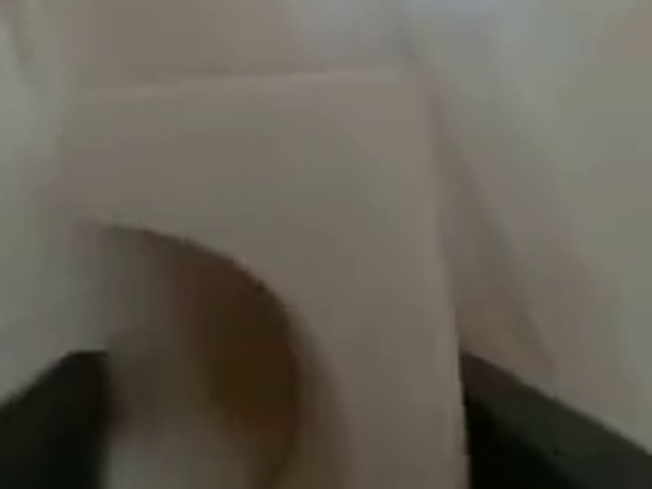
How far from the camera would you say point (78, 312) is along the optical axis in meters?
0.107

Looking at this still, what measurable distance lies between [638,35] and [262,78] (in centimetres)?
4.2

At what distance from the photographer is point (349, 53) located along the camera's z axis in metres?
0.111

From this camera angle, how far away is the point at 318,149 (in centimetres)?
9.2

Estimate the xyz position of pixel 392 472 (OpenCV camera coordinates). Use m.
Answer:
(0.006, 0.021, 0.094)

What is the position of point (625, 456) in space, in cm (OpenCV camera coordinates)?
(2.3, 1.7, 8.3)

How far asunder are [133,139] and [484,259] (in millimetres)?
43

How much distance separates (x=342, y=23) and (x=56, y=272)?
42 millimetres

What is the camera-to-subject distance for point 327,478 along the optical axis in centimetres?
9.7

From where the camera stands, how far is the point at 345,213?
92 mm

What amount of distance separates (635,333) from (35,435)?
7.0cm

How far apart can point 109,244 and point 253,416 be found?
0.024 metres

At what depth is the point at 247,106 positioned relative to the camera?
3.63 inches

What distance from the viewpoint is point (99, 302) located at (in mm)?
107

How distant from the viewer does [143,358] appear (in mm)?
105

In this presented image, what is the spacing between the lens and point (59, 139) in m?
0.104

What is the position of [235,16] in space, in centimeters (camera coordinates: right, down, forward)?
(-1.0, -2.5, 10.8)

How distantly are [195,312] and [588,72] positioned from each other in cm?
5.1
